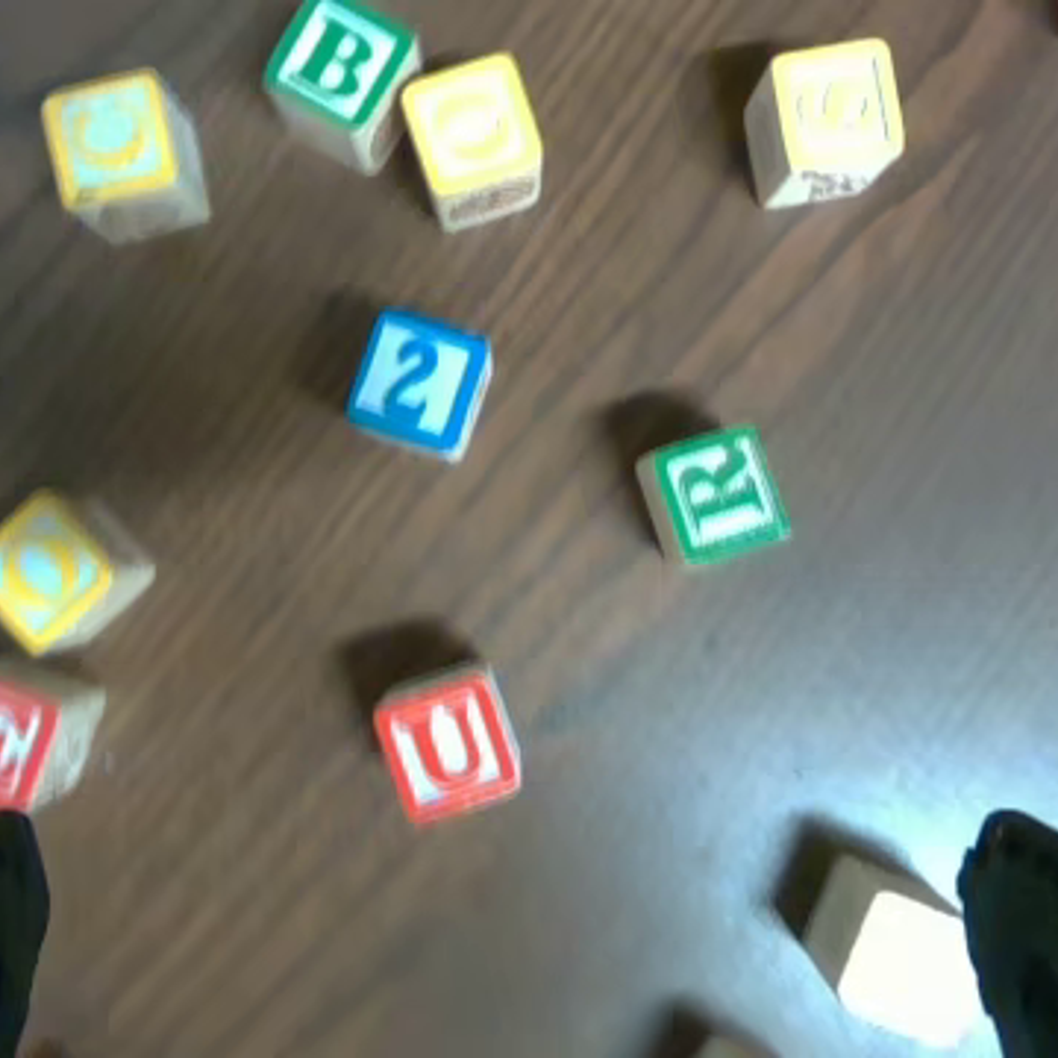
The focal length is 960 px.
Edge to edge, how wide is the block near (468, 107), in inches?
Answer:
Best guess: 1.2 inches.
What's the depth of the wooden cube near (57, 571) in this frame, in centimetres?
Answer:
About 23.9 centimetres.
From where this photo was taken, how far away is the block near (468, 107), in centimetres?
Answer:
Estimated at 24.0 centimetres.
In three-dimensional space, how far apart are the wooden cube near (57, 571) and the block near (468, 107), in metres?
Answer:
The distance is about 0.156 metres.
